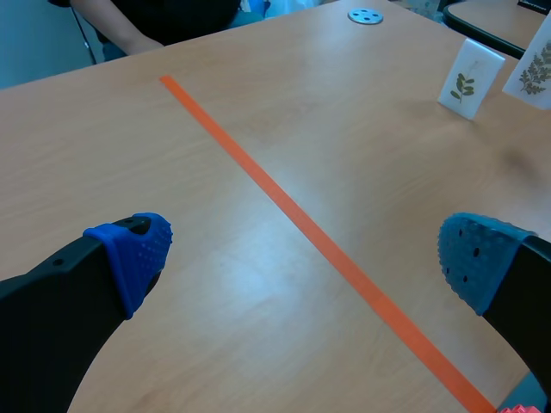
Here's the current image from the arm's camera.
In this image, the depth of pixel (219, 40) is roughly 58.0 cm.
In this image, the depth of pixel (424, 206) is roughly 38.6 cm.
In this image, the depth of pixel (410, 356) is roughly 28.9 cm.
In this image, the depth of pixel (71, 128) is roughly 43.6 cm.
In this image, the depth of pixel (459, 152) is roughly 44.0 cm.
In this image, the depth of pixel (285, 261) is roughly 33.8 cm.
